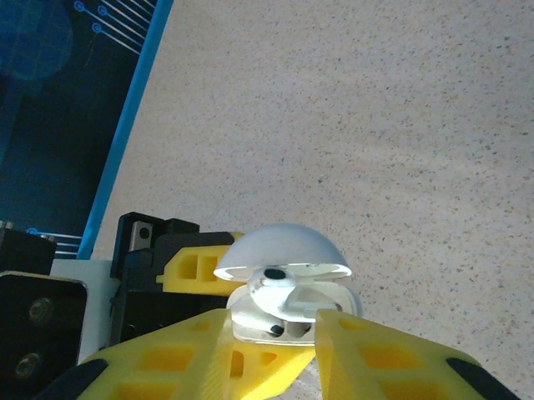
In gripper coordinates, the offset from the fingertips to the charging case at (284, 248) is zero centimetres right, one centimetre up and two centimetres forward.
